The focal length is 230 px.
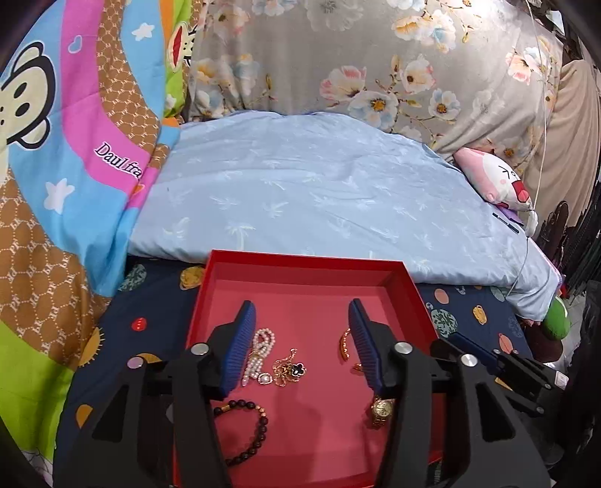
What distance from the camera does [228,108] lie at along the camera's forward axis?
33.43 inches

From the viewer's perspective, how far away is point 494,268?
13.45 inches

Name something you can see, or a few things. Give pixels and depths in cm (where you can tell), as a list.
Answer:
- gold watch [381, 409]: 16.5 cm
- red tray [300, 258]: 26.2 cm
- gold bangle [344, 344]
- black clover pendant [300, 369]: 20.1 cm
- pink plush toy [495, 180]
- monkey-print quilt [56, 169]

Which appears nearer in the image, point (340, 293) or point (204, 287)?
point (204, 287)

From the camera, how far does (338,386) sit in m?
0.19

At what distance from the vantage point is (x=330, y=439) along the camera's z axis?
15.1cm

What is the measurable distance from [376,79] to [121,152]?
919 millimetres

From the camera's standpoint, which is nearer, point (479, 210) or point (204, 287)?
point (204, 287)

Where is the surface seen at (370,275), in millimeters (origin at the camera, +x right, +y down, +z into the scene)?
(91, 41, 290)

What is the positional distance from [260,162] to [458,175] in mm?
881

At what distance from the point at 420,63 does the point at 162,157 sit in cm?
99.1

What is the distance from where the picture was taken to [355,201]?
1.372 ft

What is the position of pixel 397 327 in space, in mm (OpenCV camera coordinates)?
(122, 104, 259)

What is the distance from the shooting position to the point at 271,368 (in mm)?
201

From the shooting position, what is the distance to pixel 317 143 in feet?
2.26

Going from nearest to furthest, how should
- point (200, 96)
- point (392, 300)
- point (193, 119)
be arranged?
point (392, 300) < point (200, 96) < point (193, 119)

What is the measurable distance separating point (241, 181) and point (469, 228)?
0.53 metres

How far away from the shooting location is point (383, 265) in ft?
0.93
